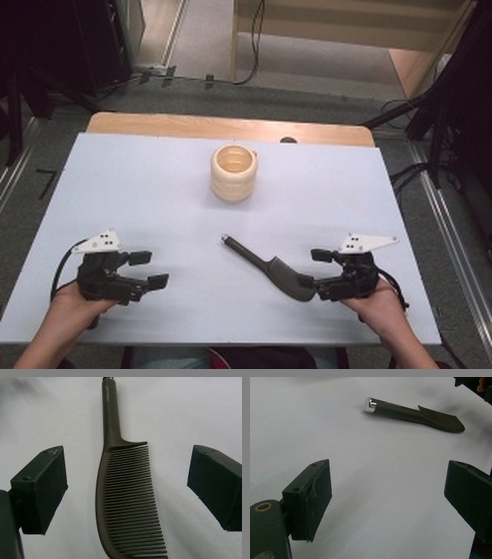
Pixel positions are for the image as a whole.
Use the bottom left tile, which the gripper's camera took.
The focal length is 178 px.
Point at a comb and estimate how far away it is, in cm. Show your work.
Pixel: (128, 497)
Endpoints: (98, 473), (149, 464)
Apparent span = sqrt((149 - 98)**2 + (473 - 464)**2) = 52 px
Real span ~ 4.7 cm
Distance from the camera = focal length * real span / apparent span = 178 * 4.7 / 52 = 16.1 cm
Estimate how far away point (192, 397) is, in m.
0.199
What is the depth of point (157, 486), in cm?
15.5
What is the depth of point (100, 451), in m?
0.194
